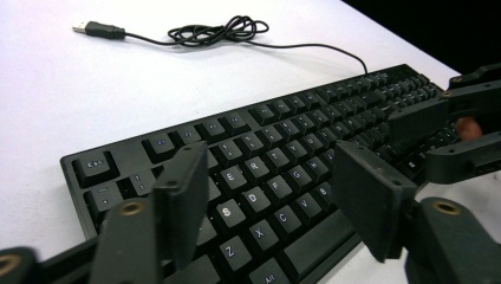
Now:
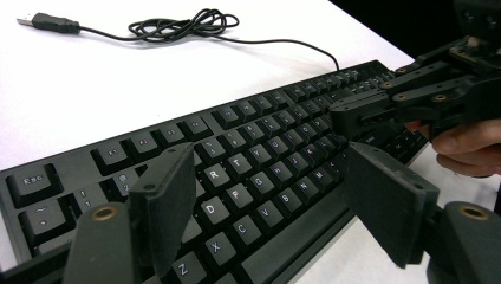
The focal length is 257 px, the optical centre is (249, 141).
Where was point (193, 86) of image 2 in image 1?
[227, 87]
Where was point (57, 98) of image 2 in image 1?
[107, 96]
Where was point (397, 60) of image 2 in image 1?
[425, 65]
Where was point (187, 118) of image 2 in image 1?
[226, 114]
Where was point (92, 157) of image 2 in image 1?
[143, 147]
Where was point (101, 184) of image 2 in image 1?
[152, 170]
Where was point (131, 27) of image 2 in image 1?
[170, 33]
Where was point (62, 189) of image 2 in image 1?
[119, 173]
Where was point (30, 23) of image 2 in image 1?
[83, 30]
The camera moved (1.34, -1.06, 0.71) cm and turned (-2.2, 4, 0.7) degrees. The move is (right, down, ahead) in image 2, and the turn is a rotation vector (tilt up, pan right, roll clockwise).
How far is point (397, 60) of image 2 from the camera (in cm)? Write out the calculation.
Same point in image 1: (425, 65)
Lens distortion: small
With the camera's turn undone = (425, 65) rotated by (2.2, -4, -0.7) degrees = (401, 56)
Shift in x = 401 − 397 = 4 px, too small to triangulate
Depth ≈ 46.8 cm
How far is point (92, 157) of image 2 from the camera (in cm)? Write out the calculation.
Same point in image 1: (143, 147)
Lens distortion: small
With the camera's turn undone = (143, 147) rotated by (2.2, -4, -0.7) degrees = (121, 139)
Shift in x = 121 − 92 = 29 px
Pixels from centre = 121 − 249 = -128 px
Depth = (focal length × move right − pixels from centre × move ahead) ÷ shift = (257 × 1.34 − (-128) × 0.71) ÷ 29 = (344.38 − (-90.88)) ÷ 29 = 435.26 ÷ 29 = 15.0 cm
